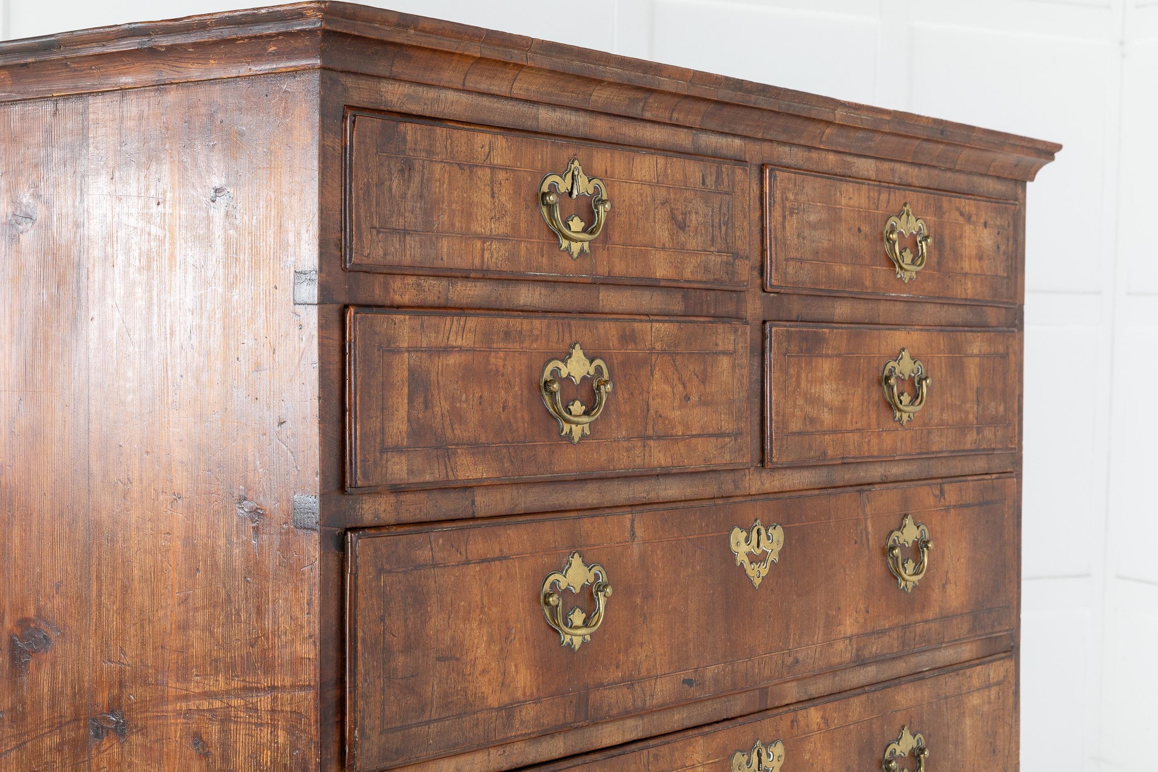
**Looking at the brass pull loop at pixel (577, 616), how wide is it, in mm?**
Roughly 66 mm.

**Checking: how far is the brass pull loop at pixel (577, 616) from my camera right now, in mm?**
Roughly 1697 mm.

